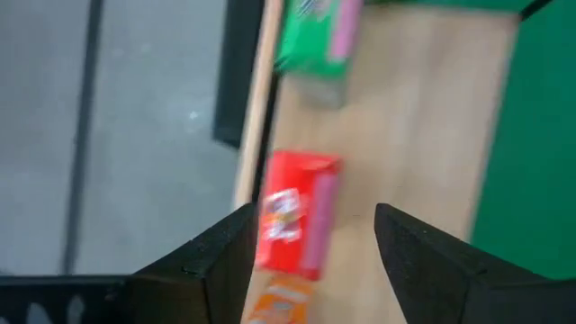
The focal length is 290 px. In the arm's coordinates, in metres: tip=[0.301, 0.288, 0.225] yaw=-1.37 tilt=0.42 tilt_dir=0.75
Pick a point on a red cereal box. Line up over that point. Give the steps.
Red cereal box: at (301, 184)
Where the gripper would land: (331, 200)
Error right in the image: about -0.017 m
Error up in the image: about 0.008 m
Image right, in the arm's axes = (cos(yaw), sin(yaw)) = (cos(-1.37), sin(-1.37)) = (0.199, -0.980)
Image up, in the arm's axes = (-sin(yaw), cos(yaw)) = (0.980, 0.199)
Move = error right * image right + error up * image up = -0.017 * (0.199, -0.980) + 0.008 * (0.980, 0.199) = (0.004, 0.018) m
Target = tip + move = (0.301, 0.288) + (0.004, 0.018) = (0.305, 0.306) m
Length of the move = sqrt(0.004^2 + 0.018^2) = 0.018 m
Lined up to begin with (within 0.02 m)? 0.018 < 0.02, so yes
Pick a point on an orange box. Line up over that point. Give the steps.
Orange box: at (283, 304)
Where the gripper would land: (331, 200)
Error right in the image: about -0.049 m
Error up in the image: about -0.099 m
Image right, in the arm's axes = (cos(yaw), sin(yaw)) = (cos(-1.37), sin(-1.37)) = (0.199, -0.980)
Image up, in the arm's axes = (-sin(yaw), cos(yaw)) = (0.980, 0.199)
Move = error right * image right + error up * image up = -0.049 * (0.199, -0.980) + (-0.099) * (0.980, 0.199) = (-0.107, 0.028) m
Target = tip + move = (0.301, 0.288) + (-0.107, 0.028) = (0.194, 0.316) m
Length of the move = sqrt((-0.107)^2 + 0.028^2) = 0.111 m
Lined up to begin with (within 0.02 m)? 0.111 >= 0.02, so no
